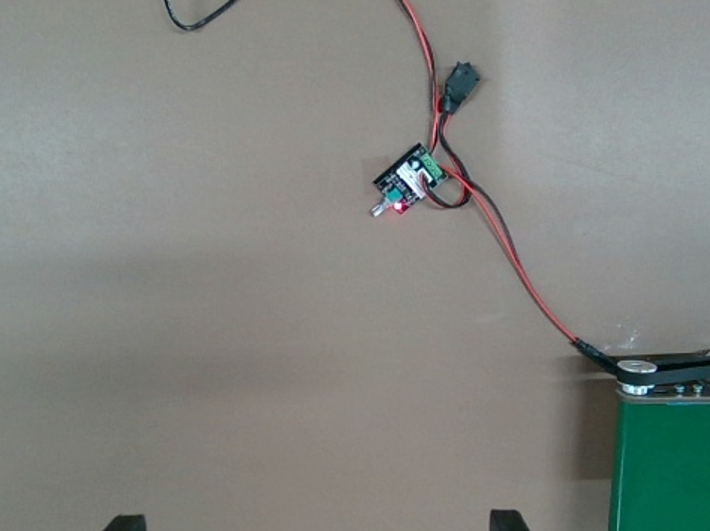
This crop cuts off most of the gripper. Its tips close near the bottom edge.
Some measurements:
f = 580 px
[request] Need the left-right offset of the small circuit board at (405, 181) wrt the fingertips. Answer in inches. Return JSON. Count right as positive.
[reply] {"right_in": 2}
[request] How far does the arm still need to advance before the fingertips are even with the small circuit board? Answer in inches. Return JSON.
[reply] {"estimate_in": 13}
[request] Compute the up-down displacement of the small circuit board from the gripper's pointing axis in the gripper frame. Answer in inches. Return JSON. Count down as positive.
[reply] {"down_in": -5}
